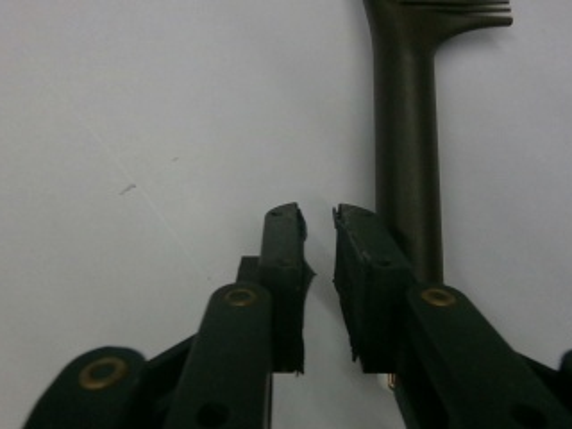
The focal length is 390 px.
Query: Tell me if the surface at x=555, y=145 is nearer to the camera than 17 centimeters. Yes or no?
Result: yes
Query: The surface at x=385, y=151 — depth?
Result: about 11.8 centimeters
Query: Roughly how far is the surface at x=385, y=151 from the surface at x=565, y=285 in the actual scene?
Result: about 7.1 centimeters
